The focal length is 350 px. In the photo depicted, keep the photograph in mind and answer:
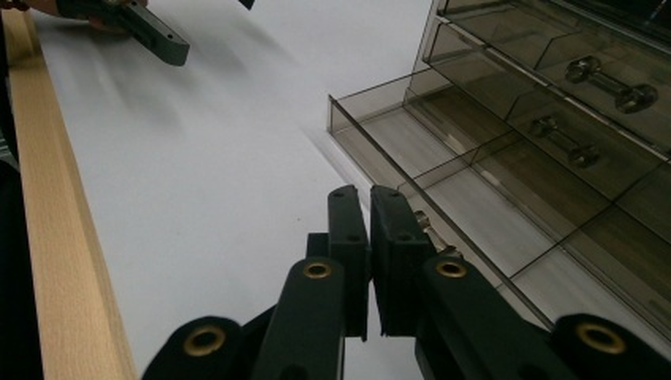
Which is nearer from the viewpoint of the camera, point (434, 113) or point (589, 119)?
point (589, 119)

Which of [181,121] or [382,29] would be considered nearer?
[181,121]

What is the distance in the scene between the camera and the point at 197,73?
0.280m

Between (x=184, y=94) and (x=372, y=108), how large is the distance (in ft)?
0.472

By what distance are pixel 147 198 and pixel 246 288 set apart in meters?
0.083

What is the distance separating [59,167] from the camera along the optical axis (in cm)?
22.9

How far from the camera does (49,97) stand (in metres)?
0.275

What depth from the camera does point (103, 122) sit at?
0.769 ft

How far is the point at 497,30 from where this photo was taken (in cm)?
19.1

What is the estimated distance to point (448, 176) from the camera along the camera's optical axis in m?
0.227

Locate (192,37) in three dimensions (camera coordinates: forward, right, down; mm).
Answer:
(317, -132, -142)

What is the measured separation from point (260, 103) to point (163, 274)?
14.5 cm

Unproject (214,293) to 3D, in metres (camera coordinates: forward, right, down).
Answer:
(0.164, -0.058, 0.050)

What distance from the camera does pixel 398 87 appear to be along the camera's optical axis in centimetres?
25.4

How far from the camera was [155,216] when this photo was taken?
190mm

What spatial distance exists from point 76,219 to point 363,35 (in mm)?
290

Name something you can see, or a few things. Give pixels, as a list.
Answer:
- small drawer handle [423, 220]

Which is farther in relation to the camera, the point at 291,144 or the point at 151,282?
the point at 291,144
